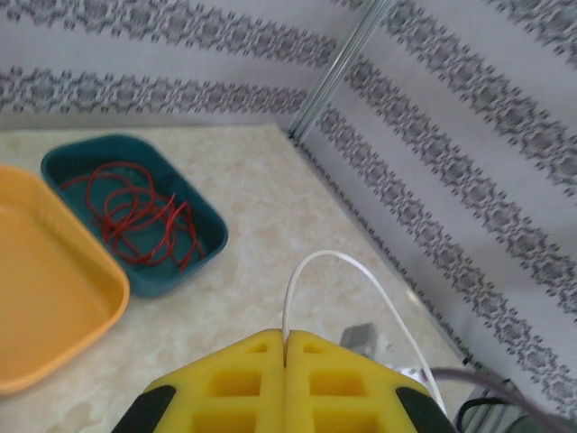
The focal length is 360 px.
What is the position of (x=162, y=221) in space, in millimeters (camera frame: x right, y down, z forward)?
(-183, 3, 543)

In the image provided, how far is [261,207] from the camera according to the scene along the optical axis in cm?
67.5

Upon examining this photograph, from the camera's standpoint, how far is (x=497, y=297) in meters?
0.674

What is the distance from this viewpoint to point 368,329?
0.884 feet

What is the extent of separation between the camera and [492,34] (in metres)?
0.599

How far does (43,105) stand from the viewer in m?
0.524

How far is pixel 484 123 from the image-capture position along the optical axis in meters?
0.636

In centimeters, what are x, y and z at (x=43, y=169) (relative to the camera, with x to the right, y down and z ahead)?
(-29.5, -6.2, 43.3)

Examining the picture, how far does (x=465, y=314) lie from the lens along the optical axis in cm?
72.5

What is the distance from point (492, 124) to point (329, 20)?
374 millimetres

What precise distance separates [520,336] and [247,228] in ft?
1.797

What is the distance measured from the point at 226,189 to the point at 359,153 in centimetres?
35.0

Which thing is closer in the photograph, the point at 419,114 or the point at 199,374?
the point at 199,374

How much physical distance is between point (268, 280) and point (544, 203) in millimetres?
484

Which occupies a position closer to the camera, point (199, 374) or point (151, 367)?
point (199, 374)

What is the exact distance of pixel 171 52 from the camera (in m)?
0.578

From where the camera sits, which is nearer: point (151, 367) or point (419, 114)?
point (151, 367)
